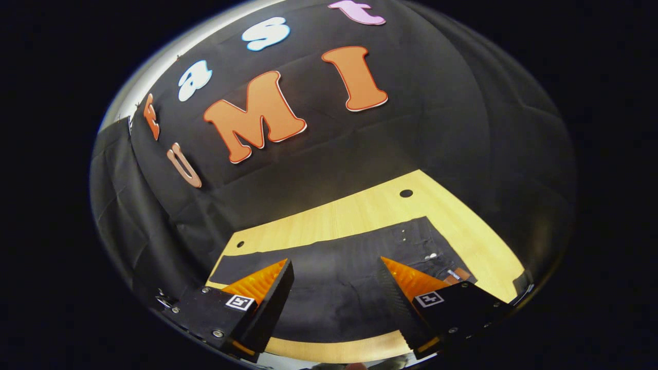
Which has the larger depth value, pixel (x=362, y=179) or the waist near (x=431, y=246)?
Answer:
pixel (x=362, y=179)
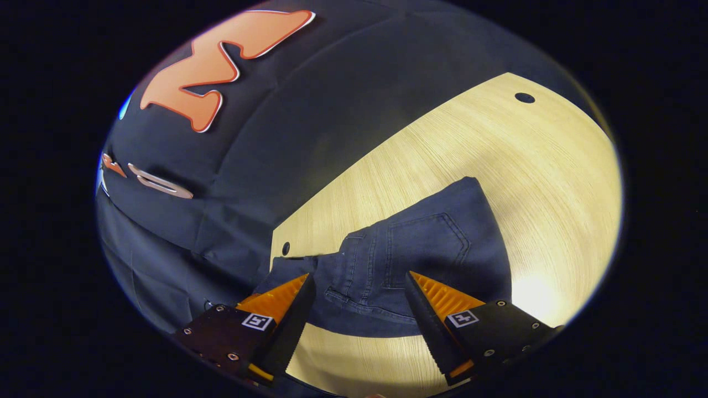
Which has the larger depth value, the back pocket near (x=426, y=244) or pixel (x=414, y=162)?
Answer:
pixel (x=414, y=162)
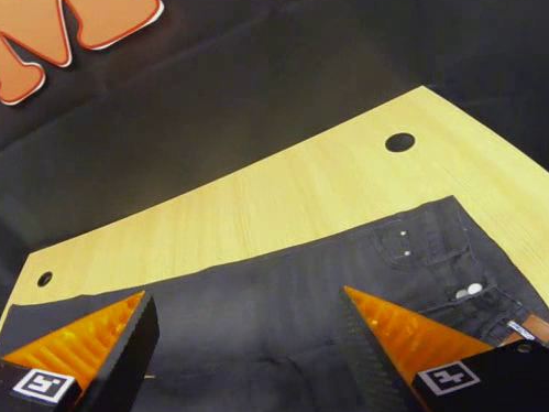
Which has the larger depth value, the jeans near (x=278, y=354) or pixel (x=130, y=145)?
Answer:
pixel (x=130, y=145)
